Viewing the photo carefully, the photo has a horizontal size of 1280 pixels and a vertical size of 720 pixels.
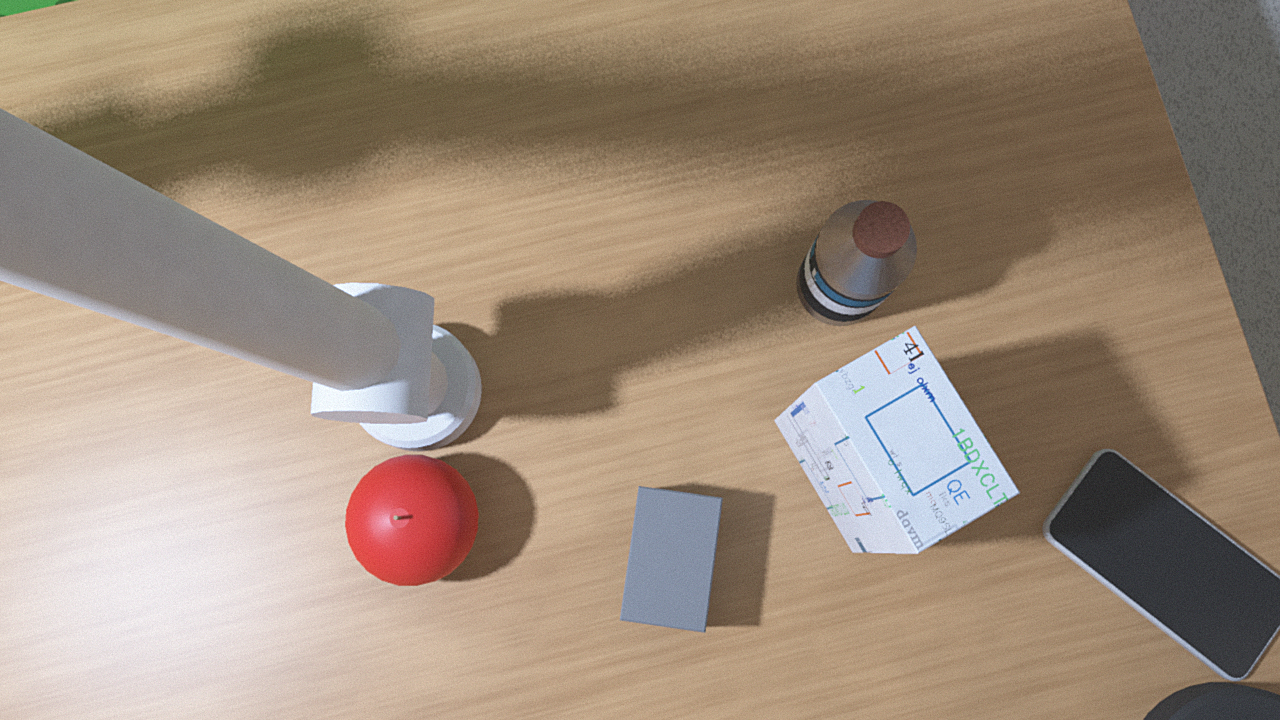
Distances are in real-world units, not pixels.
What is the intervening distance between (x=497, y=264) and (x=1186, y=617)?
1.664 feet

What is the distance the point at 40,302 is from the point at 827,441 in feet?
1.760

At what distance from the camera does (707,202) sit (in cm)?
74.5

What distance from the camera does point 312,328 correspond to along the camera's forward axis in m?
0.475

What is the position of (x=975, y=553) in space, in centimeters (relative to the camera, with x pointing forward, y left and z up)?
(70.5, -22.0, -12.7)

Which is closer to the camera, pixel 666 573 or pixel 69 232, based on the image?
pixel 69 232

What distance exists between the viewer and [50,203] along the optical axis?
315mm

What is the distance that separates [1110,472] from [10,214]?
0.642m

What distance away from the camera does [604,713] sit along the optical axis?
0.686 metres

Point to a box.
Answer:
[895, 450]

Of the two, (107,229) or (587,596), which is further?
(587,596)

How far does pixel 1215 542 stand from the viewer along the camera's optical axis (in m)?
0.698

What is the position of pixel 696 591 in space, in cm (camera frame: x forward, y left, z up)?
(65.2, -3.4, -14.1)

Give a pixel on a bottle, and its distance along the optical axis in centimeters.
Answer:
(856, 262), 62.4 centimeters

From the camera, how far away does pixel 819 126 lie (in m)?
0.755

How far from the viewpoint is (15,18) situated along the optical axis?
0.767 meters

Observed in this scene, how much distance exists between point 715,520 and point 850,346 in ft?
0.525

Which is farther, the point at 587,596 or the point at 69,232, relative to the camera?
the point at 587,596

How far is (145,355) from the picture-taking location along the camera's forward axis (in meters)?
0.725
